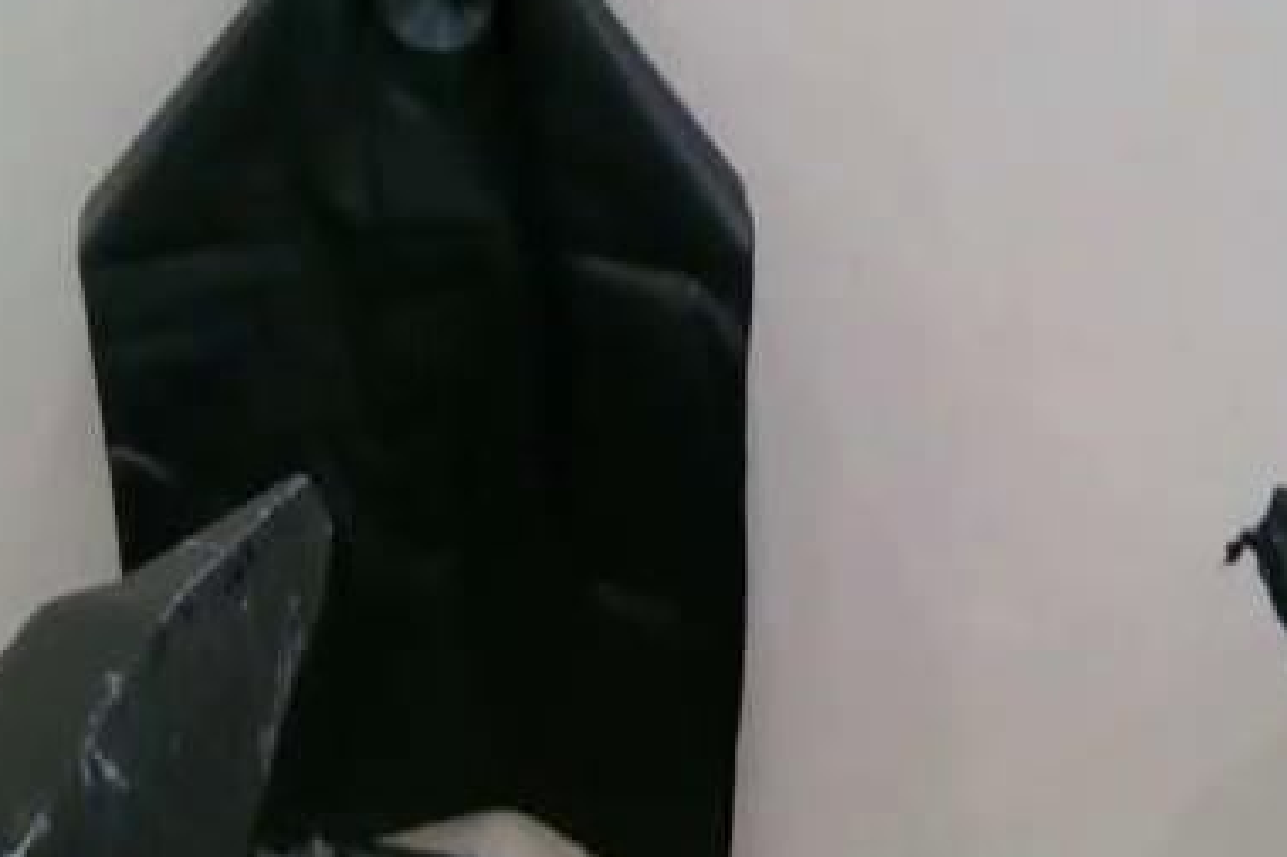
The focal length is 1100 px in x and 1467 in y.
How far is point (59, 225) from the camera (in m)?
0.509
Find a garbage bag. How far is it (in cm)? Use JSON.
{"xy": [414, 259], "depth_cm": 48.0}
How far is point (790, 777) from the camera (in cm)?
58.1
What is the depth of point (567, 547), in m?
0.522
